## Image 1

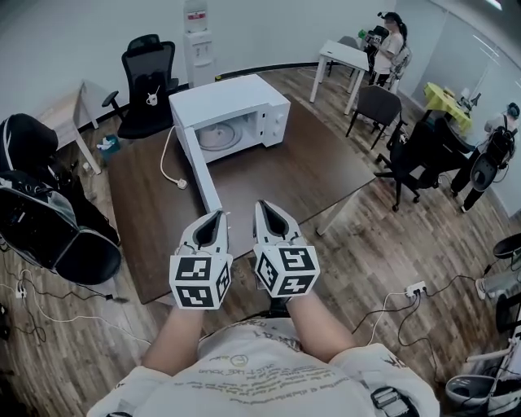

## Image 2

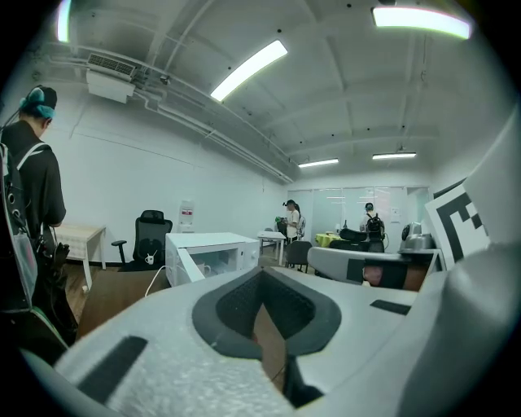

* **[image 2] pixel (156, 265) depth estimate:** 4 feet
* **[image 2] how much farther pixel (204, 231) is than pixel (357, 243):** 5 feet
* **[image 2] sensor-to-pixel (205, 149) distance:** 9 feet
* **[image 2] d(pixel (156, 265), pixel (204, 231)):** 5 feet
